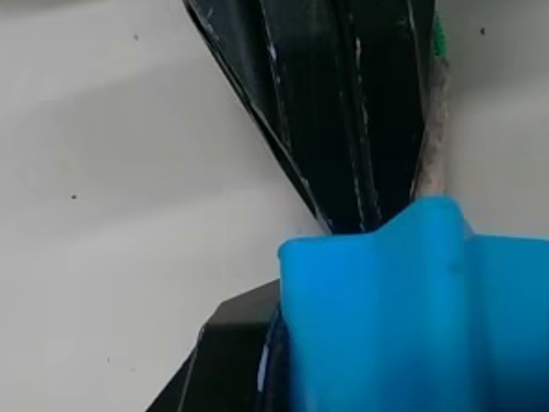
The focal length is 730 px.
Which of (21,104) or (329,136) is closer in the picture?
(329,136)

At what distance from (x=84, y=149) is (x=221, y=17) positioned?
0.137 feet

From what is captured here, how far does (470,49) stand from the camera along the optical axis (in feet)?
0.378

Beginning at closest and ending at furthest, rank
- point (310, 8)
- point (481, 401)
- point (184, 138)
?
point (481, 401)
point (310, 8)
point (184, 138)

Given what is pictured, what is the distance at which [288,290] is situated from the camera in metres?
0.082

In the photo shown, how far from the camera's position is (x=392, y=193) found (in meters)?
0.090

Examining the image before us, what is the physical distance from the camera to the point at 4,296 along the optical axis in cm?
11.1

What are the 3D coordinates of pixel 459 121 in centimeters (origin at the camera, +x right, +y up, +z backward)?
(2.8, 1.3, -11.0)

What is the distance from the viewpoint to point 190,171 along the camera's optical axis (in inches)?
4.61

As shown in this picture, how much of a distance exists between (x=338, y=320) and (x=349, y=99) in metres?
0.028

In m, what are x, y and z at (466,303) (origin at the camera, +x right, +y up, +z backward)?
(0.019, -0.010, -0.072)

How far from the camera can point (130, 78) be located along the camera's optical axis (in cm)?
12.8

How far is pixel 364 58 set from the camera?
9.0cm

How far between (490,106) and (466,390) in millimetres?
56

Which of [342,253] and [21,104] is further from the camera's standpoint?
[21,104]

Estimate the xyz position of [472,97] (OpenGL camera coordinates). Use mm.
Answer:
(31, 17, -111)

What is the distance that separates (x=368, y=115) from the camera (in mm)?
90

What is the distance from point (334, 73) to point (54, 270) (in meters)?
0.053

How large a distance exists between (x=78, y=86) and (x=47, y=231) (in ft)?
0.092

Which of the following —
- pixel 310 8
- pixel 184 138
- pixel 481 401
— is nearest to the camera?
pixel 481 401

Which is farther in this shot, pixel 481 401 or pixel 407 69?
pixel 407 69

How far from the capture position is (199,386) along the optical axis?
6.9 centimetres

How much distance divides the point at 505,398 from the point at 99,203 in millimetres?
71
